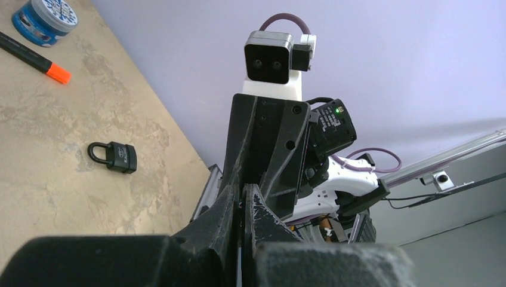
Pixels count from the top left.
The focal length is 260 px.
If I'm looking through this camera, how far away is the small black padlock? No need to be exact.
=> 0.47 meters.
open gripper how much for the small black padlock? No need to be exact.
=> 0.05 meters.
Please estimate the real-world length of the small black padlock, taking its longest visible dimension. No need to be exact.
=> 0.09 meters.
